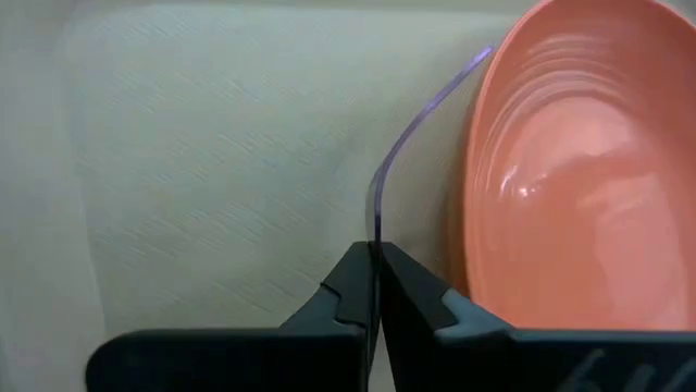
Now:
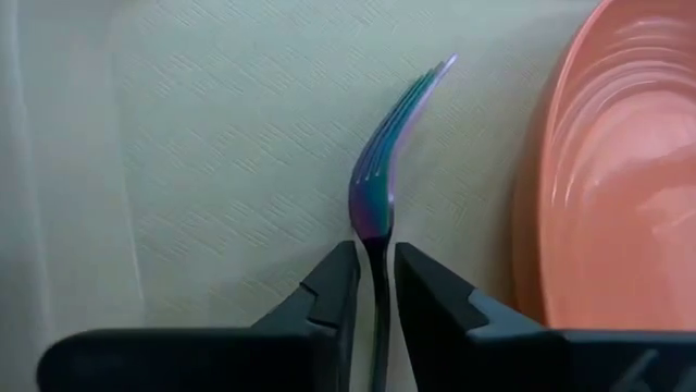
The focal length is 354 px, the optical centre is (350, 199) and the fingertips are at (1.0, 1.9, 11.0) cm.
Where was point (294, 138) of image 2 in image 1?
[246, 147]
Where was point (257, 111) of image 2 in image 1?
[208, 122]
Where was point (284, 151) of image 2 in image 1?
[237, 159]
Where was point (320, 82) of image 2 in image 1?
[269, 93]
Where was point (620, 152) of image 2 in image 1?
[548, 153]
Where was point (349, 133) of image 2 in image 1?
[300, 142]
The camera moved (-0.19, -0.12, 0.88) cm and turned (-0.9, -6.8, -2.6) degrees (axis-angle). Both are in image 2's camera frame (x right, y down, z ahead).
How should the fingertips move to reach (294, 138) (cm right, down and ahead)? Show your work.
In image 1: (246, 147)
Lens distortion: small
With the camera's turn undone = (246, 147) rotated by (0.9, 6.8, 2.6) degrees = (293, 139)
Disparity in x = 293 - 294 = -1 px, too small to triangulate
Estimated depth ≈ 11.2 cm
Right of the camera = (x - centre x) × depth / focal length = (294 - 350) × 11.2 / 354 = -1.8 cm
Down from the camera = (y - centre y) × depth / focal length = (138 - 199) × 11.2 / 354 = -1.9 cm
Offset = (right, down, depth) - fingertips = (-1.8, -1.9, 11.2) - (1.0, 1.9, 11.0) = (-2.8, -3.8, 0.2) cm
If I closed now, would that point be between the fingertips? no
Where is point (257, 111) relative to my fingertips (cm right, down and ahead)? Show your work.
In image 1: (208, 122)
Lens distortion: small
With the camera's turn undone = (208, 122) rotated by (0.9, 6.8, 2.6) degrees = (258, 114)
Disparity in y = 114 - 111 = 3 px, too small to triangulate
Estimated depth ≈ 11.0 cm
Right of the camera = (x - centre x) × depth / focal length = (257 - 350) × 11.0 / 354 = -2.9 cm
Down from the camera = (y - centre y) × depth / focal length = (111 - 199) × 11.0 / 354 = -2.7 cm
Offset = (right, down, depth) - fingertips = (-2.9, -2.7, 11.0) - (1.0, 1.9, 11.0) = (-3.9, -4.6, 0.0) cm
If I closed now, would that point be between the fingertips? no
